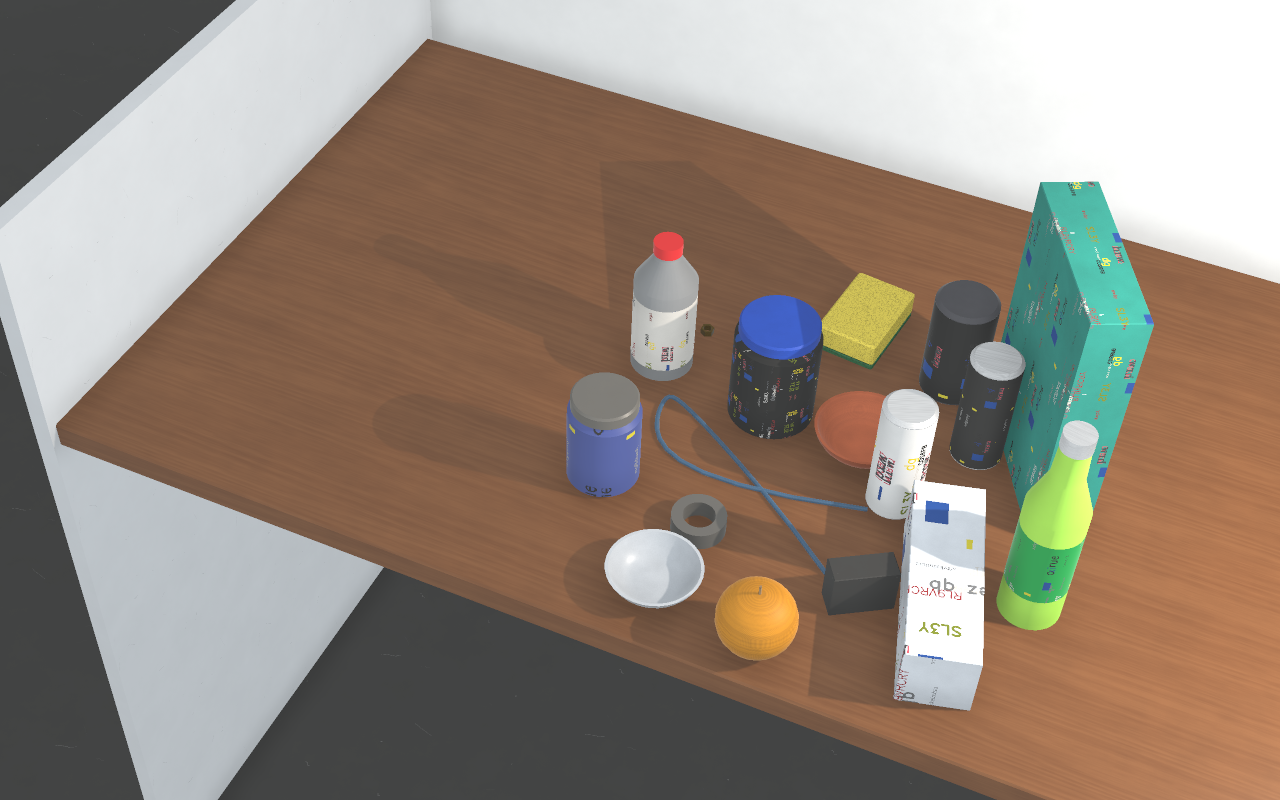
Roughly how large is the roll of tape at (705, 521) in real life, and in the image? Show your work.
Physical size ≈ 5.4 cm
Edges: (670, 521), (726, 521)
Size in the image = 726 - 670 = 56 px
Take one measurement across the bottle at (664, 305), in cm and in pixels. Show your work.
Physical size ≈ 6.4 cm
Edges: (633, 304), (696, 308)
Size in the image = sqrt((696 - 633)^2 + (308 - 304)^2) = 63 px
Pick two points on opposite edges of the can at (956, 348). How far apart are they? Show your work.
Physical size ≈ 13.3 cm
Edges: (943, 403), (973, 281)
Size in the image = sqrt((973 - 943)^2 + (403 - 281)^2) = 126 px
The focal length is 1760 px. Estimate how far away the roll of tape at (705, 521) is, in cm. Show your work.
Depth = focal length * physical size / size in the image = 1760 * 5.4 / 56 = 169.7 cm
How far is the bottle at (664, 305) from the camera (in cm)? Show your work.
Depth = focal length * physical size / size in the image = 1760 * 6.4 / 63 = 178.8 cm
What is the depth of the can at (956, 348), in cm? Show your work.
Depth = focal length * physical size / size in the image = 1760 * 13.3 / 126 = 185.8 cm
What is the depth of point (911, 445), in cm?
164.1
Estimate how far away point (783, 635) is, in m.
1.56
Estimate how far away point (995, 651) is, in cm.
161.0
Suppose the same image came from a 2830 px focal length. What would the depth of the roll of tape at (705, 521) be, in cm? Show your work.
Depth = focal length * physical size / size in the image = 2830 * 5.4 / 56 = 272.9 cm
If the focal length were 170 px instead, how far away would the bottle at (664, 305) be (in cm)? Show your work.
Depth = focal length * physical size / size in the image = 170 * 6.4 / 63 = 17.3 cm
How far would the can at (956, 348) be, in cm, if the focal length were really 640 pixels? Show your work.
Depth = focal length * physical size / size in the image = 640 * 13.3 / 126 = 67.6 cm
